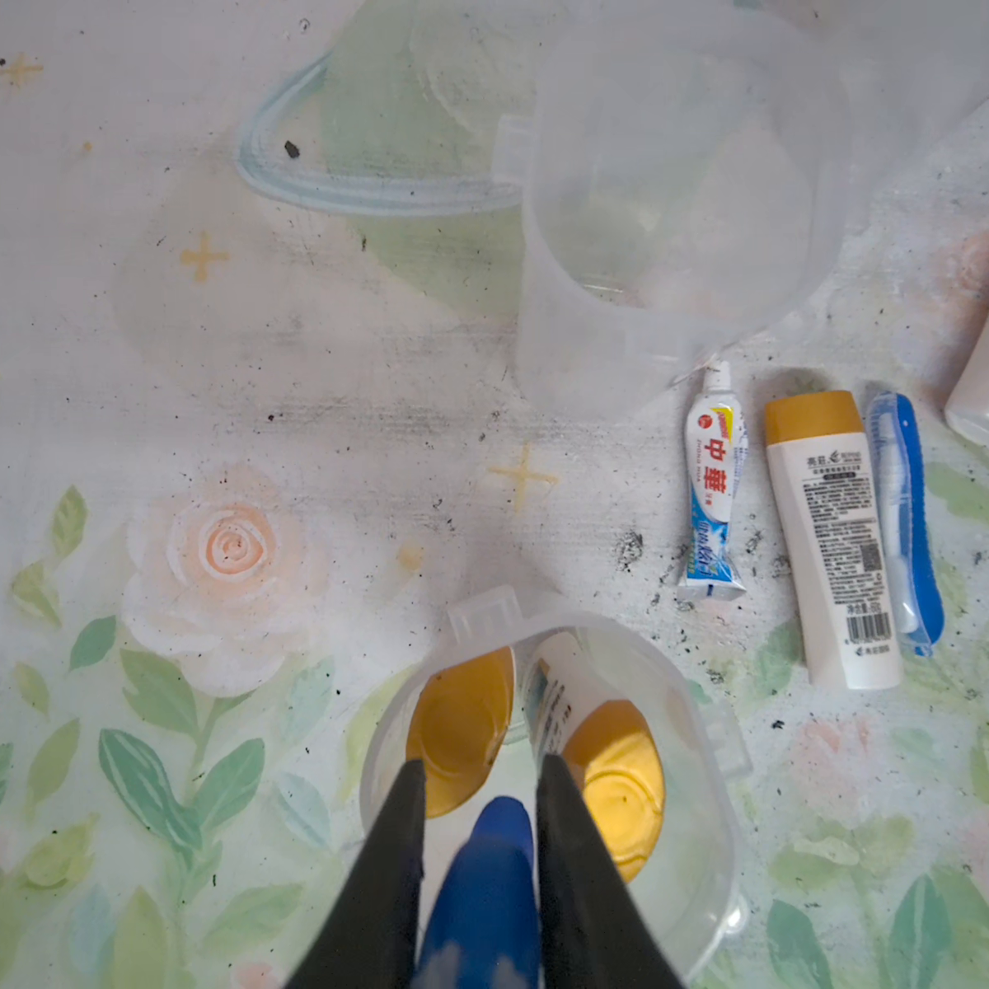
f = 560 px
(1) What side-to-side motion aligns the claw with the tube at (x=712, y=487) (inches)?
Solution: Right: 3.9 in
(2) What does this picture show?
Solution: It shows your gripper over a translucent cup of gold-capped bottles, with other toiletries and a second cup on a floral surface.
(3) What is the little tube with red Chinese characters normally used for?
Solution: It holds toothpaste for brushing teeth.
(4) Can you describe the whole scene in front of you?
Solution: Two translucent plastic cups rest on a surface with a pattern of flowers and leaves, and the nearer one holds two bottles with golden-yellow caps. To the right are a small toothpaste tube, a white bottle with a gold cap, and a blue and clear plastic item, with part of another pale object at the edge. Your dark gripper fingers reach in from the bottom, with something blue between them.
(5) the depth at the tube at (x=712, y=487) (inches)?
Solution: 9.5 in
